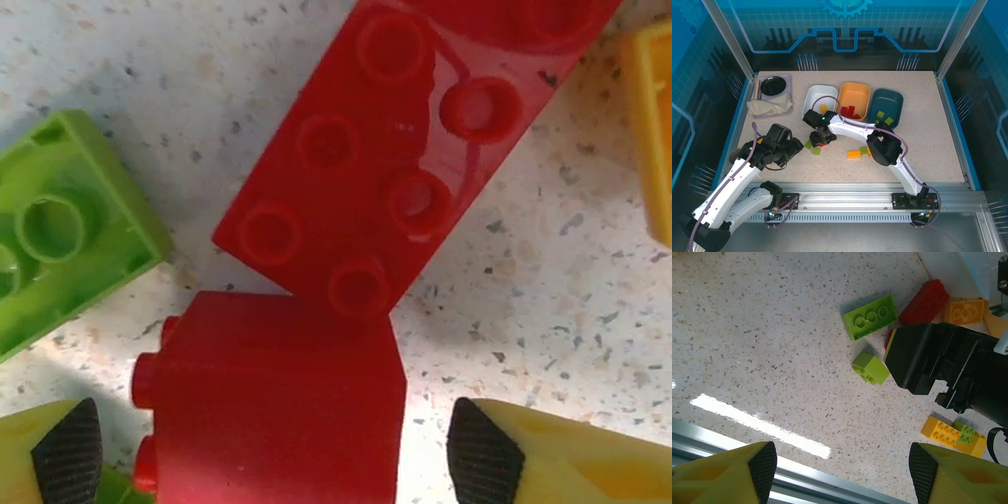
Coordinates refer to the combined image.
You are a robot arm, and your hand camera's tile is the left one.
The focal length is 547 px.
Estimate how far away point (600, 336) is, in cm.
10.5
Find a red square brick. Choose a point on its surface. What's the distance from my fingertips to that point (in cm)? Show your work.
Where the fingertips would meet: at (274, 426), depth ~ 9.3 cm
Red square brick: at (279, 429), depth ~ 8.2 cm
Forward = object depth - fingertip depth = 8.2 - 9.3 = -1.1 cm
Right of the fingertips ~ 0.1 cm
Down from the fingertips ~ -0.4 cm
Straight-line distance = sqrt(forward**2 + right**2 + down**2) = sqrt((-1.1)**2 + 0.1**2 + (-0.4)**2) = 1.2 cm
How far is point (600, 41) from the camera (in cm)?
9.3
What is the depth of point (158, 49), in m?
0.102
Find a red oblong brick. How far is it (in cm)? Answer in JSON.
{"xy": [424, 94], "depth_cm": 8.0}
